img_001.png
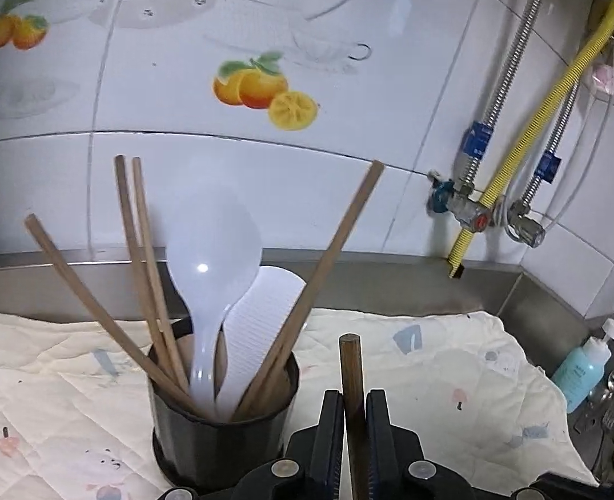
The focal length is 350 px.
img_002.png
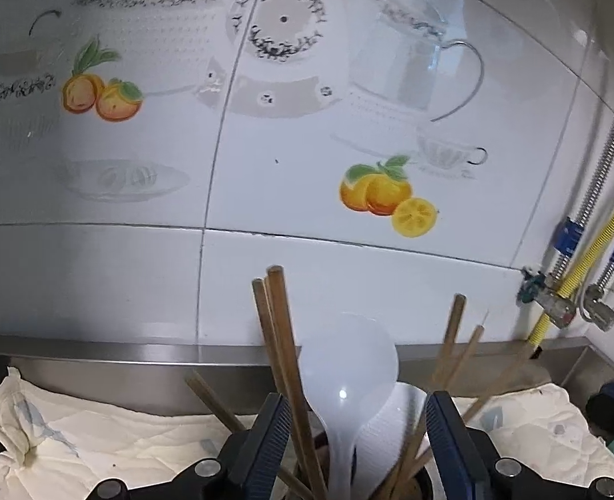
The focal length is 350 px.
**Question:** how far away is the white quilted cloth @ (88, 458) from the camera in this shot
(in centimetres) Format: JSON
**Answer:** {"value_cm": 25.2}

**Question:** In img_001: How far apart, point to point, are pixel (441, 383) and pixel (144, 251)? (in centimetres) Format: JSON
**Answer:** {"value_cm": 36.4}

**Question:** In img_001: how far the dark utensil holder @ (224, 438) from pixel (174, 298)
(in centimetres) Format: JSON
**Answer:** {"value_cm": 17.3}

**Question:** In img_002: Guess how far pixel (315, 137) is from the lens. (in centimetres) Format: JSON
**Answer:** {"value_cm": 25.4}

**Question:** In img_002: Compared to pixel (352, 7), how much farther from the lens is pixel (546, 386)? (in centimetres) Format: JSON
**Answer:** {"value_cm": 25.3}

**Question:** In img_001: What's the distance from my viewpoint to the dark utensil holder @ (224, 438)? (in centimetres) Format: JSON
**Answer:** {"value_cm": 17.9}

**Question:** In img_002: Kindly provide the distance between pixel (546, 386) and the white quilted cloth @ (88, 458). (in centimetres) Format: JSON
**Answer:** {"value_cm": 67.2}

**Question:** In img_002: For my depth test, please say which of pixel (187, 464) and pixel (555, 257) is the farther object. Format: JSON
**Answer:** {"value": "pixel (555, 257)"}

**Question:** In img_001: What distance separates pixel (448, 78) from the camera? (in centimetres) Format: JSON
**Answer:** {"value_cm": 33.6}

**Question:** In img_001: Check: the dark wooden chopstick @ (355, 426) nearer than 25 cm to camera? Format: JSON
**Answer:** {"value": true}

